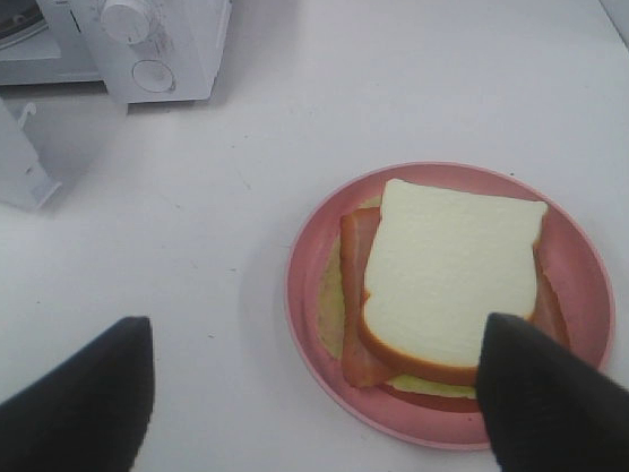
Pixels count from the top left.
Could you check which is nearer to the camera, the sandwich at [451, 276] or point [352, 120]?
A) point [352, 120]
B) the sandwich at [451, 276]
B
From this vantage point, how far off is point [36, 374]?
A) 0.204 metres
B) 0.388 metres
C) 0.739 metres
B
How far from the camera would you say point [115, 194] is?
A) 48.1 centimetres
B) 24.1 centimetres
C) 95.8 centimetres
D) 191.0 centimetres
A
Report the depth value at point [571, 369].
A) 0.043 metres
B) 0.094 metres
B
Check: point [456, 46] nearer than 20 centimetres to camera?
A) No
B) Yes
A
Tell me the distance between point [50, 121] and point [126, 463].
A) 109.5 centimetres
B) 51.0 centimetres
B
